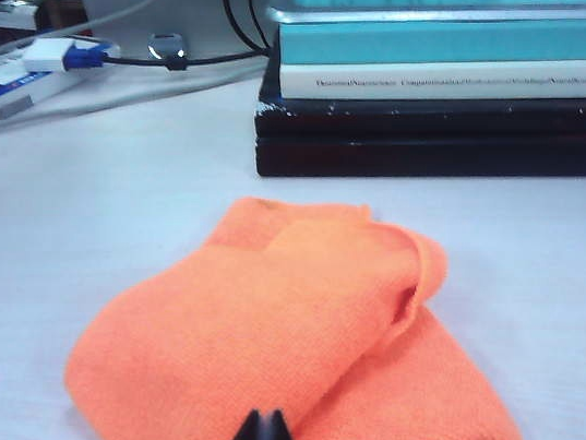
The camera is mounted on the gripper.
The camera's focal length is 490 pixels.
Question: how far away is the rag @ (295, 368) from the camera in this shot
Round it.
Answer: 19 cm

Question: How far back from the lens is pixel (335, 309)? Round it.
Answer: 21 cm

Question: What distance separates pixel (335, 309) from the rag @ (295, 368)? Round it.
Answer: 3 cm

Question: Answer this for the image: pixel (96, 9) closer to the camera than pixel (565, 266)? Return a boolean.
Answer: false

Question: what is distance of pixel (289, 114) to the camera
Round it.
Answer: 37 cm

